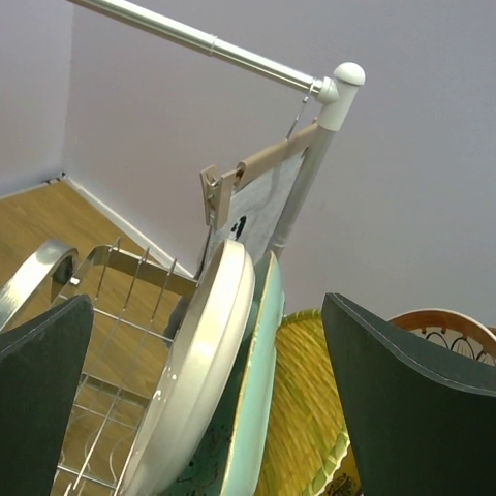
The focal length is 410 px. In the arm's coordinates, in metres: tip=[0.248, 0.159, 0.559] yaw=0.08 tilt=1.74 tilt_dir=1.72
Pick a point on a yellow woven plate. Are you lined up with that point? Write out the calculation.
Yellow woven plate: at (307, 457)
Going straight down, the gripper lands at: (142, 437)
Offset right in the picture: about 0.106 m
Offset up in the picture: about 0.010 m (measured parallel to the ground, though from here the point appears below the landing spot)
Picture right, in the arm's axes = (cos(yaw), sin(yaw)) = (cos(0.08), sin(0.08)) = (0.997, 0.080)
Picture up, in the arm's axes = (-sin(yaw), cos(yaw)) = (-0.080, 0.997)
Move = offset right * picture right + offset up * picture up = 0.106 * (0.997, 0.080) + 0.010 * (-0.080, 0.997) = (0.105, 0.018) m
Target = tip + move = (0.248, 0.159) + (0.105, 0.018) = (0.353, 0.177) m
Length of the move = sqrt(0.105^2 + 0.018^2) = 0.107 m
Lined up (within 0.02 m)? 0.107 >= 0.02, so no
